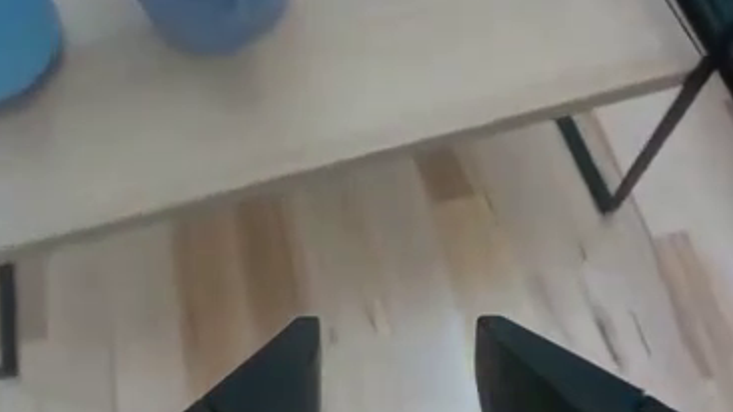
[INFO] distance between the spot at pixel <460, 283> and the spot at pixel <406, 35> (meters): 0.17
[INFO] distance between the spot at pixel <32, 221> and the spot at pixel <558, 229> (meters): 0.31
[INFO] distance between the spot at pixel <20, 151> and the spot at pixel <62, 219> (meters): 0.04
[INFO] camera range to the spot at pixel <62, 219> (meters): 0.28
